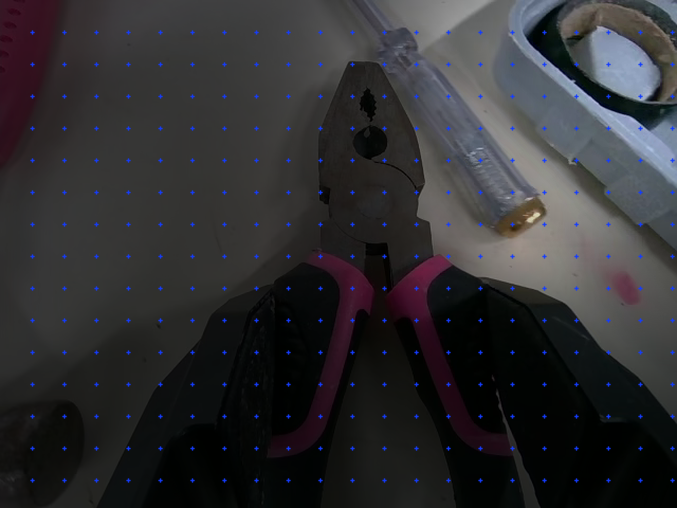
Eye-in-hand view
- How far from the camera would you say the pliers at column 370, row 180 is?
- 10.9 cm
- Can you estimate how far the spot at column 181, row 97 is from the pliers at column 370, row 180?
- 6.3 cm
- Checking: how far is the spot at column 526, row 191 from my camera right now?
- 10.7 cm
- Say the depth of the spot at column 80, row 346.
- 9.7 cm
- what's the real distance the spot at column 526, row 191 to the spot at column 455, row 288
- 3.6 cm
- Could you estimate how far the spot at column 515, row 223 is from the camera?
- 10.7 cm
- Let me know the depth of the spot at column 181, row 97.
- 12.3 cm
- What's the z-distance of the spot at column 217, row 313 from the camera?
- 7.9 cm
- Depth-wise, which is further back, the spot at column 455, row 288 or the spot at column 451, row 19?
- The spot at column 451, row 19
